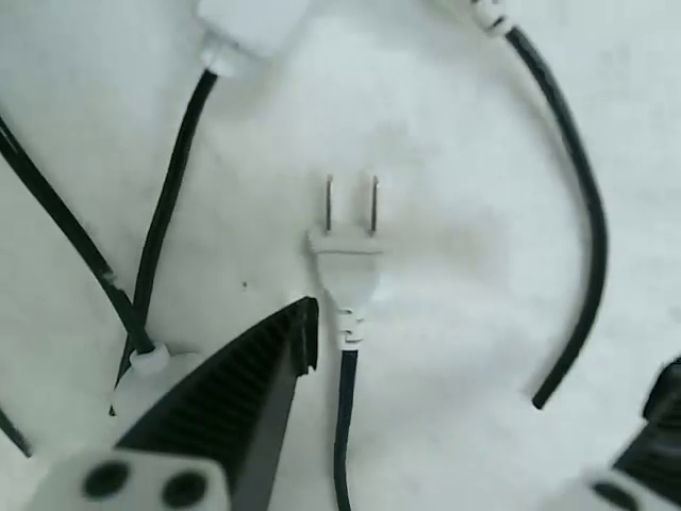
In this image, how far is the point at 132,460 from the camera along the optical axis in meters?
0.07

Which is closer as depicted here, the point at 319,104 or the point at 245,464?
the point at 245,464

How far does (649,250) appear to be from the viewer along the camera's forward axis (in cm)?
13.9

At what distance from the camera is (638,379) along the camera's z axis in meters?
0.16

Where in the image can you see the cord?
(343, 427)

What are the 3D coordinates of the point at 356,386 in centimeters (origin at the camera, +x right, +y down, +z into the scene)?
(0.2, 4.7, 17.1)

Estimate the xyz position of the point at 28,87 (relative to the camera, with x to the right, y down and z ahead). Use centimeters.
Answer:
(-9.2, -4.8, 13.7)

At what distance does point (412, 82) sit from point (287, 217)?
5.3 cm

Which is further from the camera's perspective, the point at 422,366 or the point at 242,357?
the point at 422,366

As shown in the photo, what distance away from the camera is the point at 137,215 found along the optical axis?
150mm

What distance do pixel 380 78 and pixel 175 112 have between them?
2.30 inches

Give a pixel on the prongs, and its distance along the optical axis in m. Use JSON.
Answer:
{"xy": [375, 204], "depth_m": 0.141}

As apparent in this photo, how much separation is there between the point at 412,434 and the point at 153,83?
14.4cm

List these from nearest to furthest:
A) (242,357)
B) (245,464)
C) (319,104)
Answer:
(245,464)
(242,357)
(319,104)

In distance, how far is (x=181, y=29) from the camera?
0.13 metres

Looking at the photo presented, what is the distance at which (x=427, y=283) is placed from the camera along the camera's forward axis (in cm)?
15.1

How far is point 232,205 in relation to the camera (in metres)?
0.15

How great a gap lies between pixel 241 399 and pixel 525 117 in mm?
99

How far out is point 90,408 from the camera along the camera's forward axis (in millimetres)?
187
